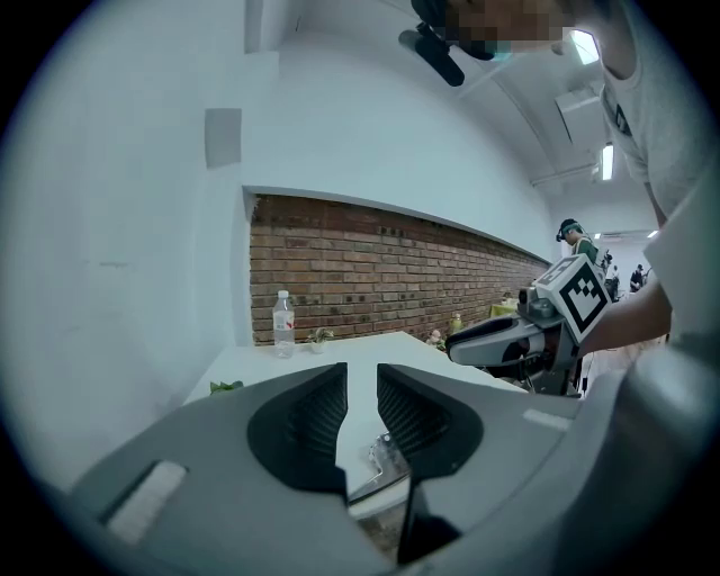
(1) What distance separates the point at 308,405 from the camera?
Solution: 2.7 inches
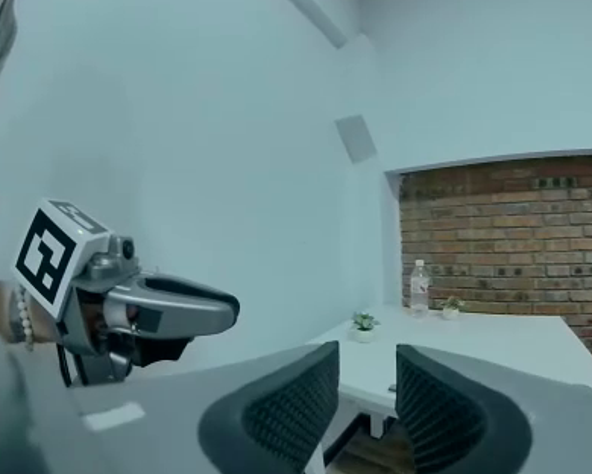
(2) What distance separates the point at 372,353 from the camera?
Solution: 22.2 inches
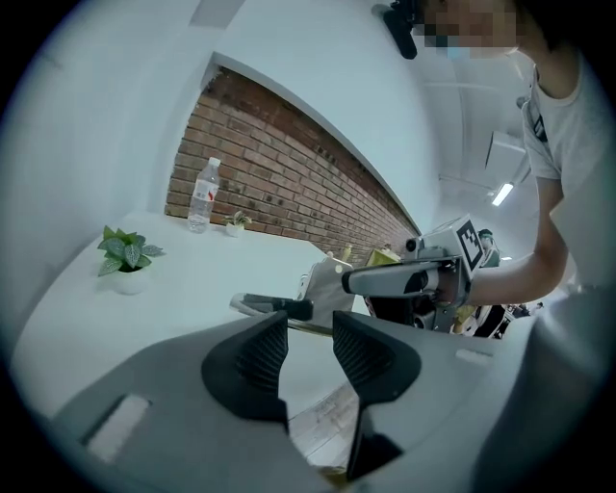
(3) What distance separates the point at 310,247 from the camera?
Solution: 28.4 inches
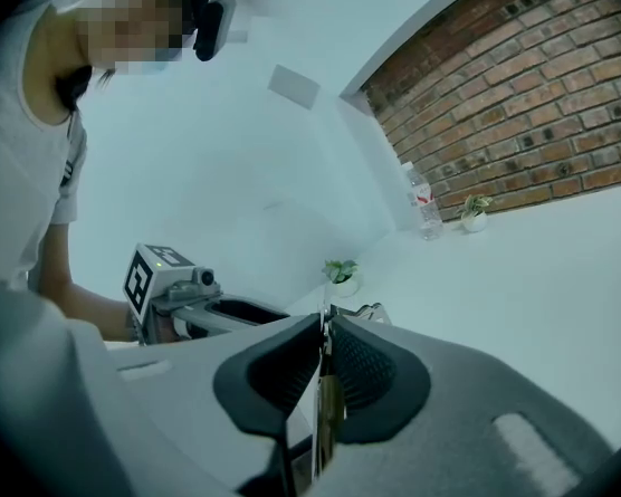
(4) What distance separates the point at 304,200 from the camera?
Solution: 24.8 inches
